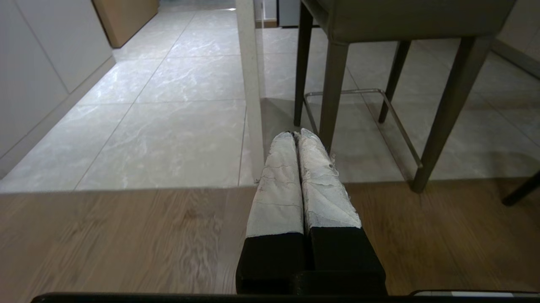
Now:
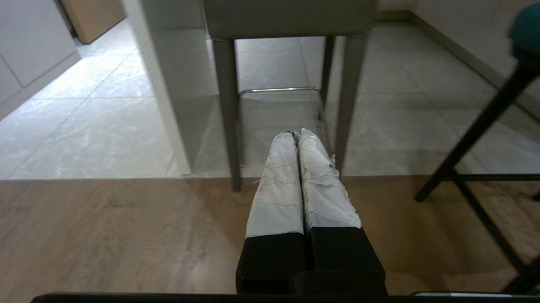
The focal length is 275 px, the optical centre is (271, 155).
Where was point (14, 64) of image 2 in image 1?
[61, 70]
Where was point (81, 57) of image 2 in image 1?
[116, 61]
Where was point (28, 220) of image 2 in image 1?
[107, 233]
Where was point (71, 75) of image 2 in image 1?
[110, 79]
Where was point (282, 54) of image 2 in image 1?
[321, 55]
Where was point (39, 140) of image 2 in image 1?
[96, 148]
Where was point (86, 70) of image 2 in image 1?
[124, 74]
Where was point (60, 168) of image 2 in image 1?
[126, 177]
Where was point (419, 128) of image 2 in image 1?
[483, 129]
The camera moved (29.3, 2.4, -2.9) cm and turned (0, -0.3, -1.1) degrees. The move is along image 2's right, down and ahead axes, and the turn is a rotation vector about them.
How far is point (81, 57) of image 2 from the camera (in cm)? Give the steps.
In image 1: (116, 61)
Lens distortion: small
With the camera's turn undone = (116, 61) rotated by (0, 0.3, 1.1) degrees = (120, 58)
Shift in x = 120 − 81 = 39 px
Pixels from centre = 120 − 271 = -151 px
Depth = (focal length × move right − pixels from centre × move ahead) ÷ shift = (275 × 29.3 − (-151) × (-2.9)) ÷ 39 = (8057.5 − 437.9) ÷ 39 = 7619.6 ÷ 39 = 195.4 cm
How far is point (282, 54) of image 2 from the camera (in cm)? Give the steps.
In image 1: (321, 55)
Lens distortion: small
With the camera's turn undone = (321, 55) rotated by (0, 0.3, 1.1) degrees = (324, 56)
Shift in x = 324 − 282 = 42 px
Pixels from centre = 324 − 271 = 53 px
Depth = (focal length × move right − pixels from centre × move ahead) ÷ shift = (275 × 29.3 − 53 × (-2.9)) ÷ 42 = (8057.5 − (-153.7)) ÷ 42 = 8211.2 ÷ 42 = 195.5 cm
